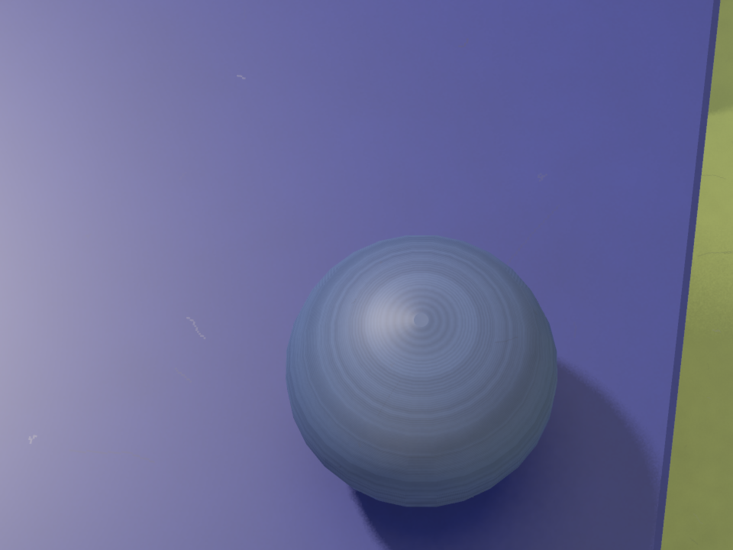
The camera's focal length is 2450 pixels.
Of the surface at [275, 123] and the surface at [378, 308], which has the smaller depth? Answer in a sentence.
In the depth comparison of the surface at [275, 123] and the surface at [378, 308], the closer one is the surface at [378, 308].

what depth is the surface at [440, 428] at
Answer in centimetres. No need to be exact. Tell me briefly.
The depth at the surface at [440, 428] is 57 centimeters.

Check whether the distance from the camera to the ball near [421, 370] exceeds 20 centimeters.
Yep.

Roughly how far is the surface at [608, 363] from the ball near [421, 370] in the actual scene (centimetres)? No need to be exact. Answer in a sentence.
A straight line from the surface at [608, 363] to the ball near [421, 370] would be 8 centimeters long.

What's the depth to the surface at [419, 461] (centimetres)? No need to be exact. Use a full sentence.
The camera's distance to the surface at [419, 461] comes out to 57 centimeters.

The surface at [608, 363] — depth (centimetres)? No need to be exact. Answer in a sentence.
The surface at [608, 363] lies at roughly 64 centimeters from the camera.

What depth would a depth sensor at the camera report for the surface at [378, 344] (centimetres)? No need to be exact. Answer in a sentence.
The camera is separated from the surface at [378, 344] by 57 centimeters.

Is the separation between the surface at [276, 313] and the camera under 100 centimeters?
Yep.

